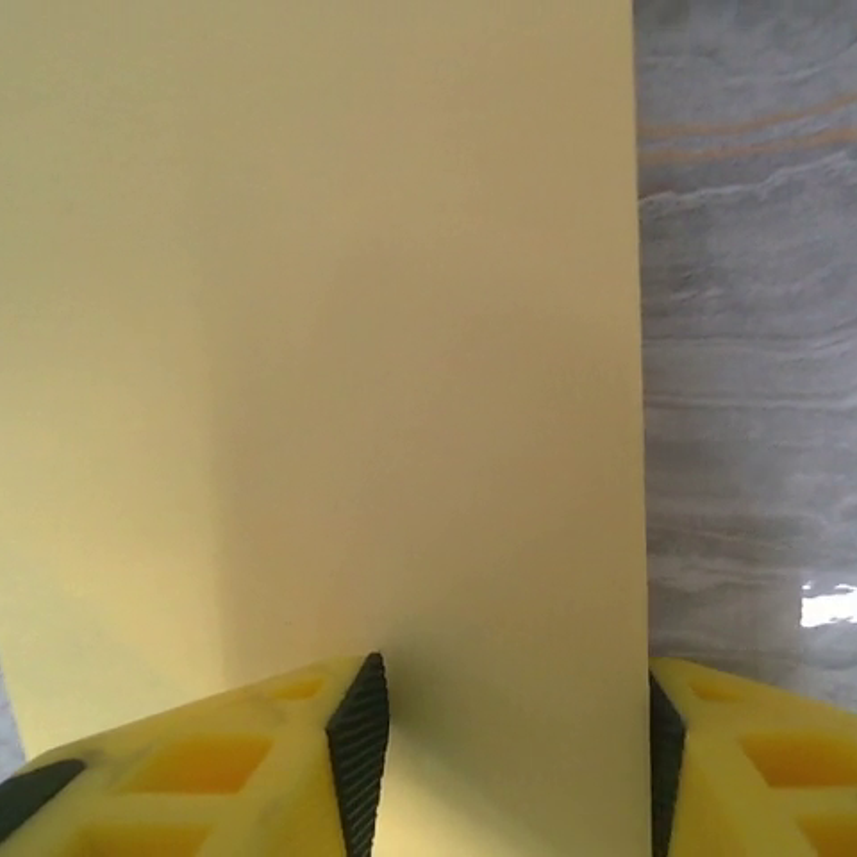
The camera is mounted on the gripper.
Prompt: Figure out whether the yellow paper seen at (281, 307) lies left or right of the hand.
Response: Left

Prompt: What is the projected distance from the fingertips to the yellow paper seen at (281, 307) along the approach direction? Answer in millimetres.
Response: Approximately 14 mm

